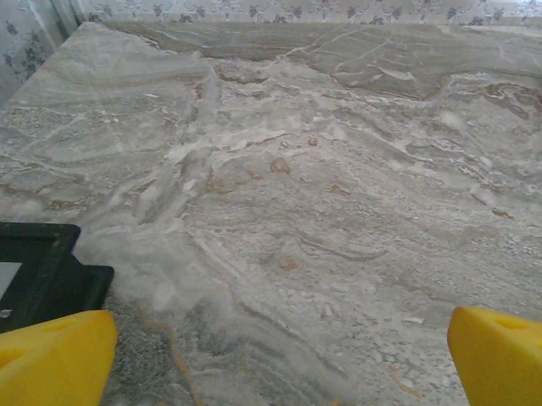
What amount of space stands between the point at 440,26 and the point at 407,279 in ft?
1.023

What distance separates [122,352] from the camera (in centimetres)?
15.3

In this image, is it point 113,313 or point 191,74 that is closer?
point 113,313

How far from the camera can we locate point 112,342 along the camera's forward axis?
0.305ft

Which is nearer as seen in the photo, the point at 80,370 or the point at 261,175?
the point at 80,370

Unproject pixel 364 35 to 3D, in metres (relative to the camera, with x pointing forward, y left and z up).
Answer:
(0.343, -0.093, 0.174)

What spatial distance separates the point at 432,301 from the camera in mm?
165

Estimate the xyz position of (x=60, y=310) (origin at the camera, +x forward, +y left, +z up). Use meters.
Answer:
(0.141, 0.092, -0.046)

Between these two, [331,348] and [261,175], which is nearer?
[331,348]

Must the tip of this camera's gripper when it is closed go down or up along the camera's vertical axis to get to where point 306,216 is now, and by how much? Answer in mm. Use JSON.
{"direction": "up", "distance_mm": 27}

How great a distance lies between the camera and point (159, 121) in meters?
0.261

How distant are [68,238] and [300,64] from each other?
0.248 m

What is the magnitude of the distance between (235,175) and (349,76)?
151 millimetres

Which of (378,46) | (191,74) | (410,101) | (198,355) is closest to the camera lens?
(198,355)

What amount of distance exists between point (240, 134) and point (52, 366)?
7.86 inches

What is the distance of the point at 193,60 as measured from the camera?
318mm

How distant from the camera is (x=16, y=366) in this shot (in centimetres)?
6.2

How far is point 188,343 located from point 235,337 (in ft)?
0.072

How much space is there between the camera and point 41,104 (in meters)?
0.279

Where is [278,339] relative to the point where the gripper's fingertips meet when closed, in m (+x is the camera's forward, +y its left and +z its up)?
(0.063, 0.000, -0.029)

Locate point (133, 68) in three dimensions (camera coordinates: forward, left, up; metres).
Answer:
(0.311, 0.134, 0.127)

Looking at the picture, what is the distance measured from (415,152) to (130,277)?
0.199 m

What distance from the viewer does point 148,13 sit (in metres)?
0.400

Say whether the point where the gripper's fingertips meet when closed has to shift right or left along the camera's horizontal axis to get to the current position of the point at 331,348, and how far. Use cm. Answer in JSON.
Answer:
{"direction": "right", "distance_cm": 2.5}

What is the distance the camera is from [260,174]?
222mm

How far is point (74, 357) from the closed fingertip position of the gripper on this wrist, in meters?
0.051

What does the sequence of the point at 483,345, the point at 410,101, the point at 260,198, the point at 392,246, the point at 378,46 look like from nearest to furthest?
1. the point at 483,345
2. the point at 392,246
3. the point at 260,198
4. the point at 410,101
5. the point at 378,46
